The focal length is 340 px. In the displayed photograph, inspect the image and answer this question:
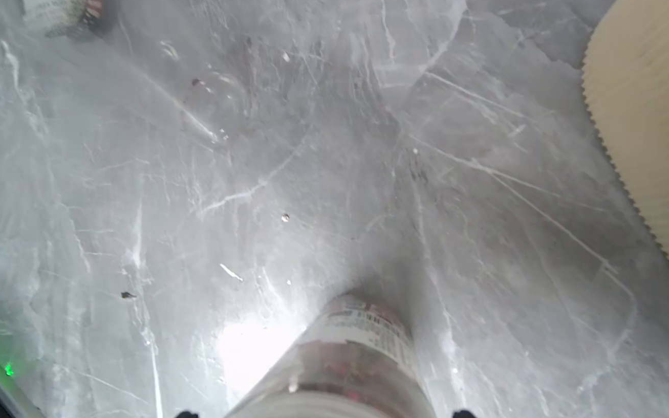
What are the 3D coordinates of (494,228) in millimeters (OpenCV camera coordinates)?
(95, 12, 213)

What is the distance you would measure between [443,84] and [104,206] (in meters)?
0.251

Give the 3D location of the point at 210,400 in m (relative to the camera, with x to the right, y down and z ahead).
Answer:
(-0.085, 0.122, 0.221)

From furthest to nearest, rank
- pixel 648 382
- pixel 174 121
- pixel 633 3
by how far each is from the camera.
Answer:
pixel 174 121 → pixel 648 382 → pixel 633 3

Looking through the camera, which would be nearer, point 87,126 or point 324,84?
point 324,84

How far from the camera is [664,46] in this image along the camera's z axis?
0.507 feet

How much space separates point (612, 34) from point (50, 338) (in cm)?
40.0

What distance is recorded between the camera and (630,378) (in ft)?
0.639

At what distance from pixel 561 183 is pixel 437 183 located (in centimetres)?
6.9

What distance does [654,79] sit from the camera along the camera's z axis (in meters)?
0.160

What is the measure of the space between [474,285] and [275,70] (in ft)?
0.605

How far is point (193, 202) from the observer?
0.239 metres

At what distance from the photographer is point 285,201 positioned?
231mm

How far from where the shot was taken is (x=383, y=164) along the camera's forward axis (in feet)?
0.740

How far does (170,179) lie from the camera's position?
9.58 inches

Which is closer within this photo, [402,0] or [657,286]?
[657,286]

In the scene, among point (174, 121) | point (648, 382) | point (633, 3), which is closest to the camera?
point (633, 3)

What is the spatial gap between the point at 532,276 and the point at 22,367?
1.201 feet

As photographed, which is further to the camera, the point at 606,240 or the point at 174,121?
the point at 174,121

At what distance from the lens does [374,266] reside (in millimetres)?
219

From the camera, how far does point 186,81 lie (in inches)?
9.84

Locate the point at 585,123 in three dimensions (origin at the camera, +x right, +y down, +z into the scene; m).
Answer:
(0.146, -0.046, 0.213)

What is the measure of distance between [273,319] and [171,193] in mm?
112
